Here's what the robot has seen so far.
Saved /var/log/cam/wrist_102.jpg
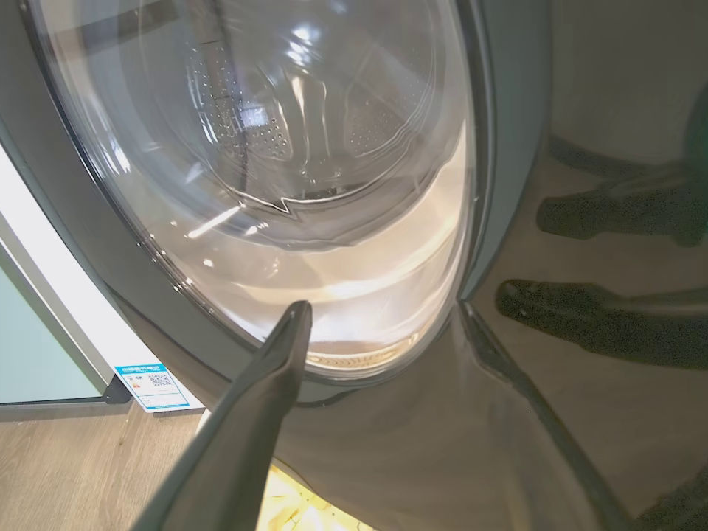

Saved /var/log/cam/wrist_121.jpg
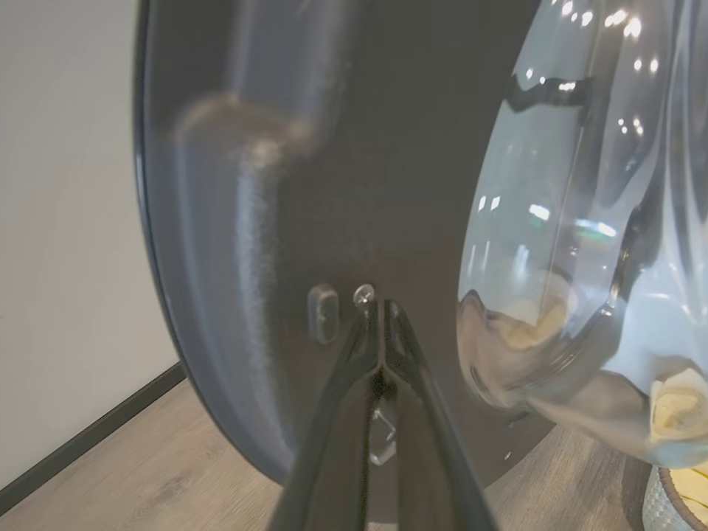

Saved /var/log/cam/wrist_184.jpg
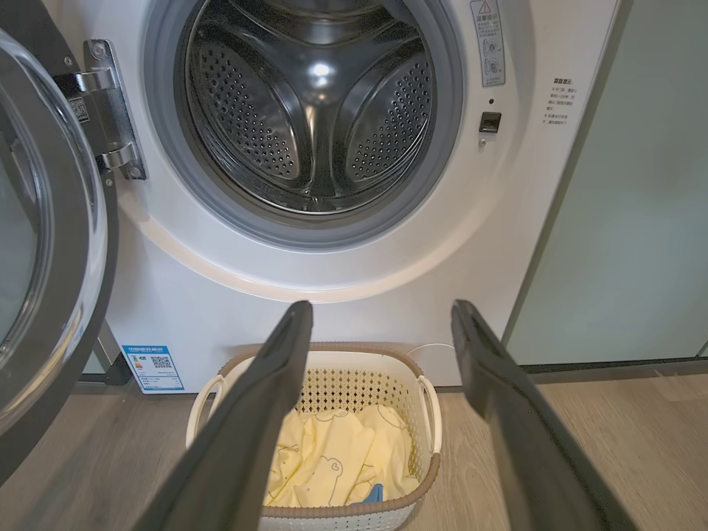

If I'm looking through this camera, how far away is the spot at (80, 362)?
36.8 centimeters

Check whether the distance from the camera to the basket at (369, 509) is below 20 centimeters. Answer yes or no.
no

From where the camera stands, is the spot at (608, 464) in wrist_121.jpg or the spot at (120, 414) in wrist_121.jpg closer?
the spot at (608, 464) in wrist_121.jpg

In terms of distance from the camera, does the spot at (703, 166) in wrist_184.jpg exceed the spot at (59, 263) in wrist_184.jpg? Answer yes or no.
yes

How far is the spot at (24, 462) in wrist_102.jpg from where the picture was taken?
57.8 centimeters

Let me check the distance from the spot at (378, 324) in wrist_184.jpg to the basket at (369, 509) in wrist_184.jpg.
23.6 centimeters

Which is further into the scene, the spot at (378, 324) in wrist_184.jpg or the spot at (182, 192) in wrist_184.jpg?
the spot at (378, 324) in wrist_184.jpg

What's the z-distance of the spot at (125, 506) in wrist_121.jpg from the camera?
62.7 centimeters

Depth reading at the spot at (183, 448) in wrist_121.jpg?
69.7 centimeters

